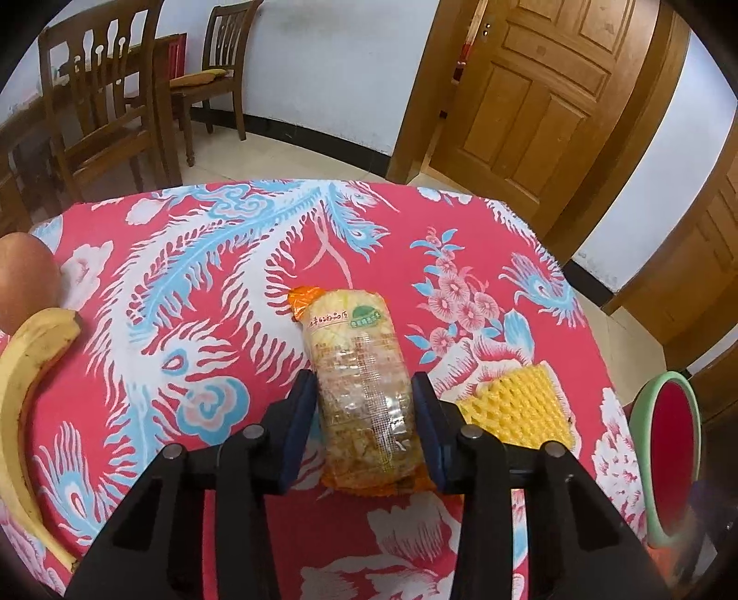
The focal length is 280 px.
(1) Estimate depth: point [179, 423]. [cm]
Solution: Approx. 10 centimetres
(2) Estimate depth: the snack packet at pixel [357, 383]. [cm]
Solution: Approx. 11 centimetres
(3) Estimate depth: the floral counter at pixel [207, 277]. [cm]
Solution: Approx. 15 centimetres
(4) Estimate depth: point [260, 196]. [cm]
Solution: Approx. 20 centimetres
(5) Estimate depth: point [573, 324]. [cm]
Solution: Approx. 19 centimetres
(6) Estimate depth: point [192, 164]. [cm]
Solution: Approx. 114 centimetres
